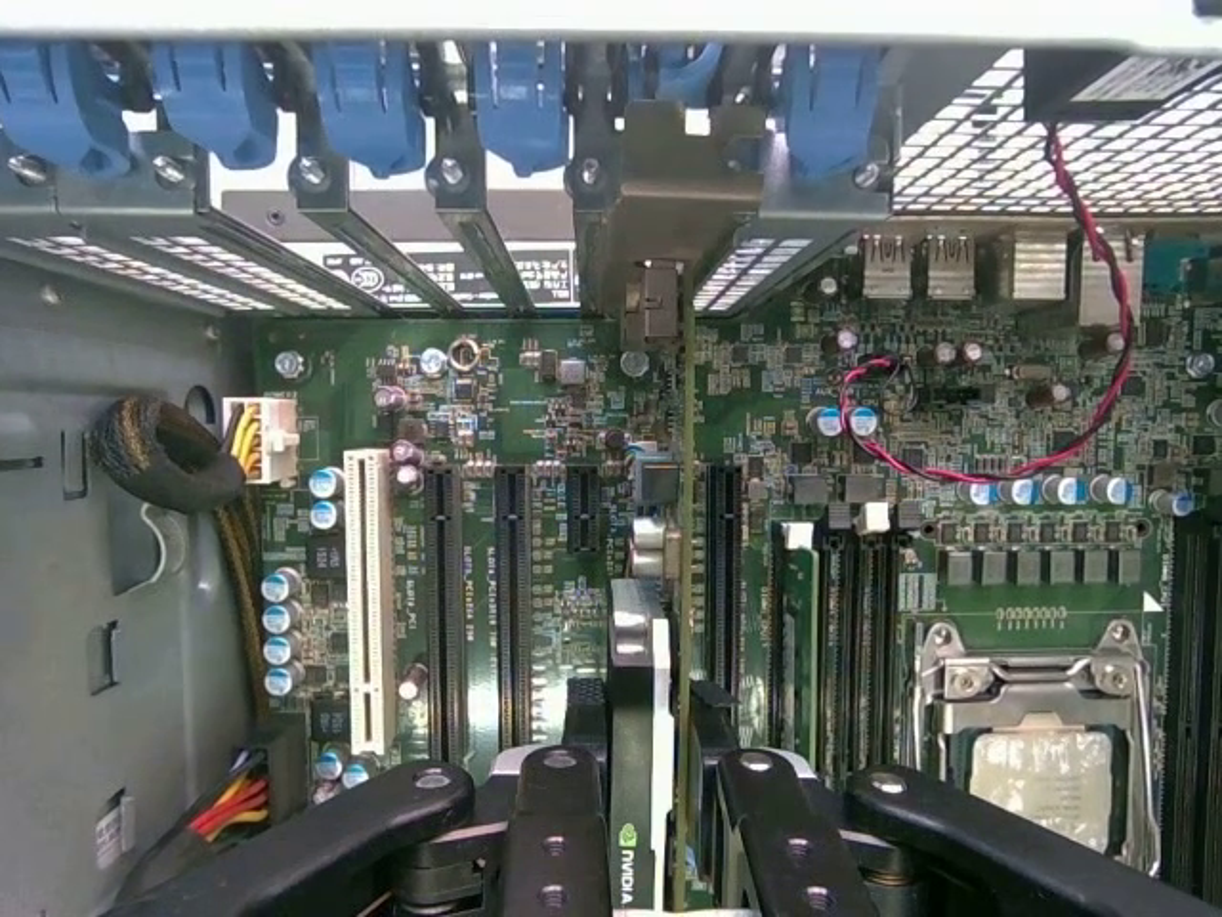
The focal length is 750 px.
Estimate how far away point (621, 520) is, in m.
0.221
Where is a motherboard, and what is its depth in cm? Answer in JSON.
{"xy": [965, 631], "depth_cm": 22.6}
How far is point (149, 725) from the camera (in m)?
0.178
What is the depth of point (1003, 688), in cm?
22.4
